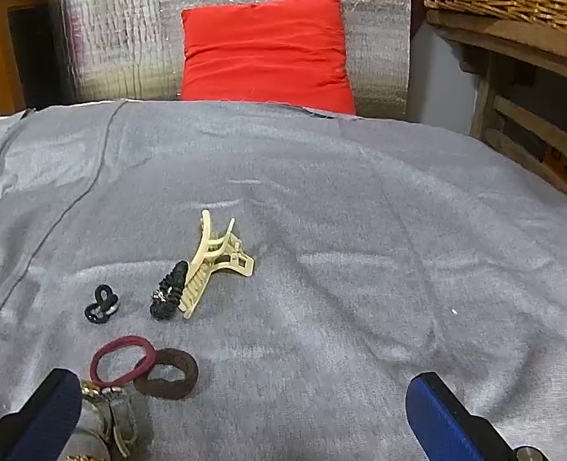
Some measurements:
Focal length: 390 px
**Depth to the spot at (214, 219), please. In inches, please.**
It's about 17.2in away.

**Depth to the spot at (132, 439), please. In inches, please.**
It's about 8.2in away.

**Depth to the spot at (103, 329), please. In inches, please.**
It's about 11.7in away.

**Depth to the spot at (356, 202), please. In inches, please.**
It's about 18.3in away.

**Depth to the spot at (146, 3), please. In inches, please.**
It's about 35.6in away.

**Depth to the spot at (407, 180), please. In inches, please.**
It's about 20.0in away.

